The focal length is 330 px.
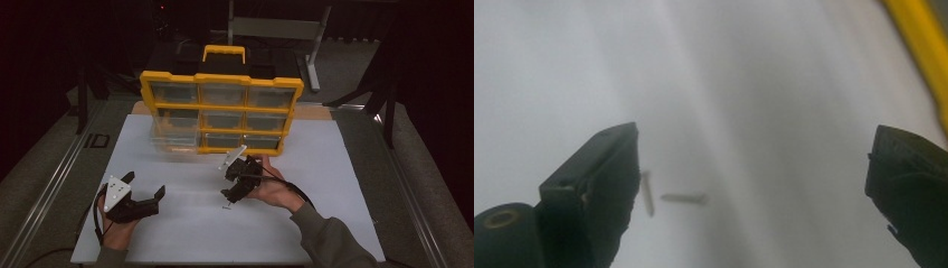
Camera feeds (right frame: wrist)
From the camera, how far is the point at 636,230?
0.178 meters

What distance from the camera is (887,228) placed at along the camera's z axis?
190mm

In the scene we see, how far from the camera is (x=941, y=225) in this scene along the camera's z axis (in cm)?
6.8

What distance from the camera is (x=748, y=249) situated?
0.594ft

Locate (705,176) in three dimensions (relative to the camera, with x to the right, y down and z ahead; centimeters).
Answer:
(-0.3, 2.4, 18.6)

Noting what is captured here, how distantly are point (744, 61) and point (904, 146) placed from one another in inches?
5.31

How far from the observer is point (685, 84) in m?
0.195

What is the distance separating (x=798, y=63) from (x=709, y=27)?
0.061m

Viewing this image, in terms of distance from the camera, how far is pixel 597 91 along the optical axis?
189 mm

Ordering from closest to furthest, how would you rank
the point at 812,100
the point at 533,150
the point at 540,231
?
the point at 540,231 → the point at 533,150 → the point at 812,100

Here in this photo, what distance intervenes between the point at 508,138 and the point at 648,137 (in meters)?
0.075

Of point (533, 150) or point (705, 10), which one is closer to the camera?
point (533, 150)

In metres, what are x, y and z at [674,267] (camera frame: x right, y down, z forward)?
(-0.019, 0.072, 0.176)

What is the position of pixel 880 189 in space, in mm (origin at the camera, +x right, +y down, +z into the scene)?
(47, 15, 88)

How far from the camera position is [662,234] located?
178 mm

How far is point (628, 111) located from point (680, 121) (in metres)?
0.031

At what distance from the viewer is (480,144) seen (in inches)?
6.99

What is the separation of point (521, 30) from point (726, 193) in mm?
154

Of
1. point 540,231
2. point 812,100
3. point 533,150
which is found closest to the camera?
point 540,231

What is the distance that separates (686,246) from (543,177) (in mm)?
86

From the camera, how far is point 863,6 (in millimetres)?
217

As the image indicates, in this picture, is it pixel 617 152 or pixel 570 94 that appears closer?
pixel 617 152

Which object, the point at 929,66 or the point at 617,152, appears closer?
the point at 617,152
